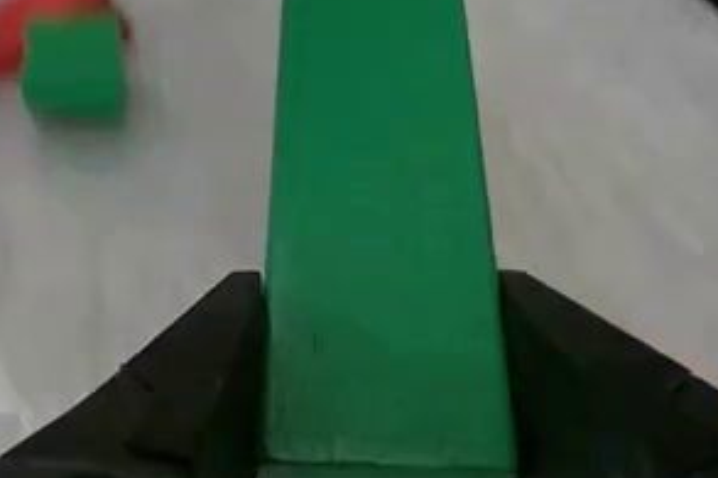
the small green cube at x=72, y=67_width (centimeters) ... 3.1
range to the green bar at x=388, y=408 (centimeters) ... 8.7
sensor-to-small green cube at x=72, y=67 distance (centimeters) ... 24.4
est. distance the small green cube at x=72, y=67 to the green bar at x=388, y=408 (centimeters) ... 18.4
